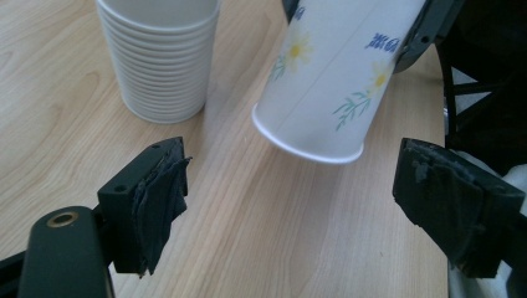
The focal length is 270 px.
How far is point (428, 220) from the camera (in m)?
0.067
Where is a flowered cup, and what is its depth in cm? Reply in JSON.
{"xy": [313, 112], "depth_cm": 13.3}
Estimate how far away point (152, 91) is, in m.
0.192
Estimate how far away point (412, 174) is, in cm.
7.4
